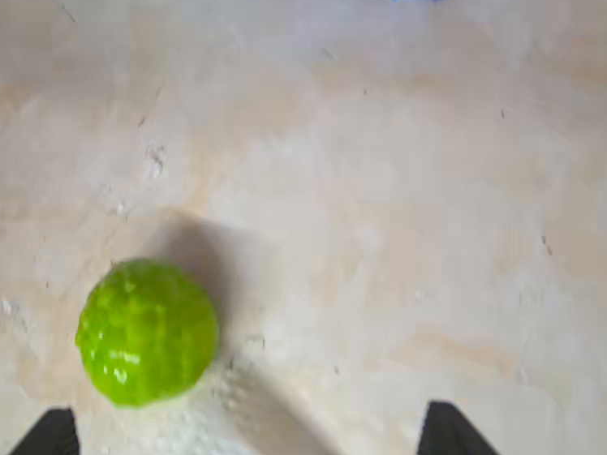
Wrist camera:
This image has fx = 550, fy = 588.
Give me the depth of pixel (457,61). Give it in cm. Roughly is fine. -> 30 centimetres
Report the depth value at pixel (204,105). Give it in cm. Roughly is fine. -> 35 centimetres
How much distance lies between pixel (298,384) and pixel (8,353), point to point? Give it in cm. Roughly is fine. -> 22 centimetres
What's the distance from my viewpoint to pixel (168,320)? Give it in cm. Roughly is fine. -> 29 centimetres
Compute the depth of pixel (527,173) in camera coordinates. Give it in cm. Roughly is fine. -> 29 centimetres
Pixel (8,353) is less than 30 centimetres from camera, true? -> no
